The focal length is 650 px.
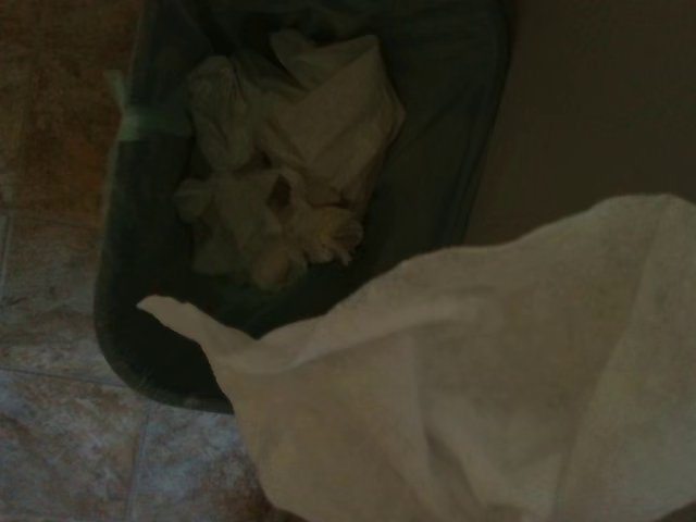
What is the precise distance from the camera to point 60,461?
89.3 centimetres

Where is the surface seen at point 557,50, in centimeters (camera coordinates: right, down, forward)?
(13.2, -14.1, 43.3)

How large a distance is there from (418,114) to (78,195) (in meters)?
0.461

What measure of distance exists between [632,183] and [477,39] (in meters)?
0.216

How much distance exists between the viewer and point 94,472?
905mm

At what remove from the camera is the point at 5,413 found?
0.866 m

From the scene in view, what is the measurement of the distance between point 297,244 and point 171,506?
0.470m

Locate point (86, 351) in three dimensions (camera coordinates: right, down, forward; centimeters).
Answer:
(-36.0, 11.6, 87.4)

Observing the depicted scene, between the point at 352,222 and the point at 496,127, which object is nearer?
the point at 496,127

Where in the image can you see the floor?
(54, 404)

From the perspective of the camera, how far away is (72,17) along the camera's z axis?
804 mm

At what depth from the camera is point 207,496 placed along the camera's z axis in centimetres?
94.4

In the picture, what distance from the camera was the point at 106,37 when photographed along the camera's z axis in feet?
2.677

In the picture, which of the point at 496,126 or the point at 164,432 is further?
the point at 164,432

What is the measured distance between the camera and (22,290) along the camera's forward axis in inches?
33.20

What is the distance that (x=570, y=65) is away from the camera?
415 mm

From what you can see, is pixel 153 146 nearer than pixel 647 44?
No

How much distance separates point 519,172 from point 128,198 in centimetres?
28.6
